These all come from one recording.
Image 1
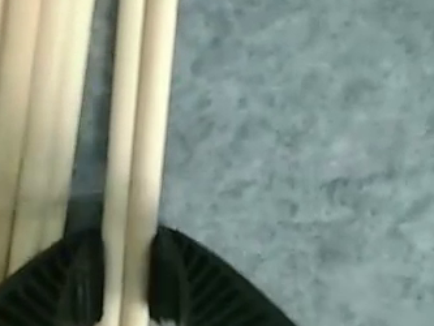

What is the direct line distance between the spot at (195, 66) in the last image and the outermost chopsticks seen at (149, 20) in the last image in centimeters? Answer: About 1.4cm.
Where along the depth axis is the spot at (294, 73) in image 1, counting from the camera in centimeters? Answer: Close to 13.4cm.
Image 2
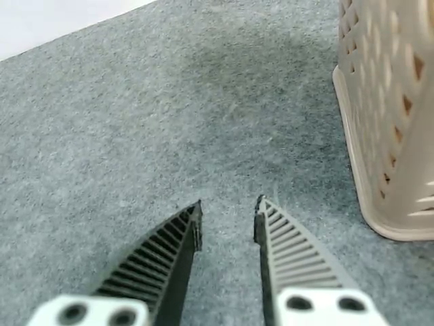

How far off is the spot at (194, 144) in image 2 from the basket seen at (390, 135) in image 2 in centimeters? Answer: approx 14.5cm
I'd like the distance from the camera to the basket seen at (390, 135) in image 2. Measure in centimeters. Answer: Its depth is about 12.6cm.
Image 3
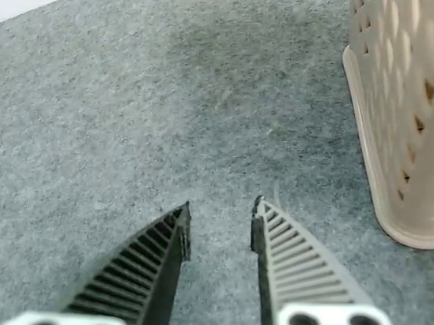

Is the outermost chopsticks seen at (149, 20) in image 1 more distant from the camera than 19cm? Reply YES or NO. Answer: NO
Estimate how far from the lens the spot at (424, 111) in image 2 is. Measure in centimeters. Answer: It's roughly 9.7cm from the lens.
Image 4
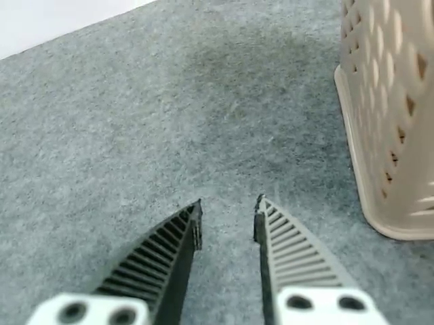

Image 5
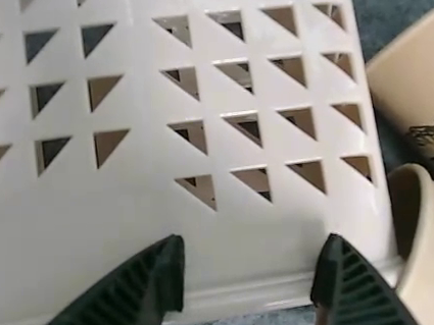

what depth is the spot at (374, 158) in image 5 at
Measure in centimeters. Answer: Depth: 14.8cm.
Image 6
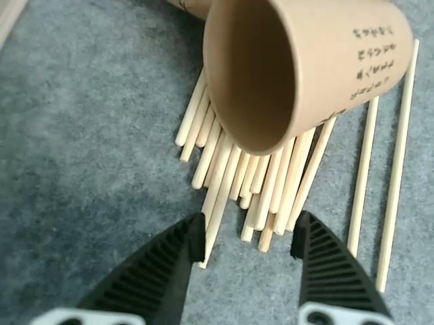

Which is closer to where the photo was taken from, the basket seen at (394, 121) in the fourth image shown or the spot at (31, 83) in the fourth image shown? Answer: Looks like the basket seen at (394, 121) in the fourth image shown.
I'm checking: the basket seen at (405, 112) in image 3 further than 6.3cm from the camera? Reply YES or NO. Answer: YES
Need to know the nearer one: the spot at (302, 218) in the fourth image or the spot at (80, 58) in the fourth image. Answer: The spot at (302, 218) in the fourth image is closer.
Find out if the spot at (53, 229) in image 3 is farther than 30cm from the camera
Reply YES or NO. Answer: NO
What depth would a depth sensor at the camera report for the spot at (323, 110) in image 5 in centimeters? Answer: Maybe 14.8cm.
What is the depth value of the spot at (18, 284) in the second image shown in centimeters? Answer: Estimated at 21.8cm.
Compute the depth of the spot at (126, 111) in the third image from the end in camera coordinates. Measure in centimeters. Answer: About 28.8cm from the camera.
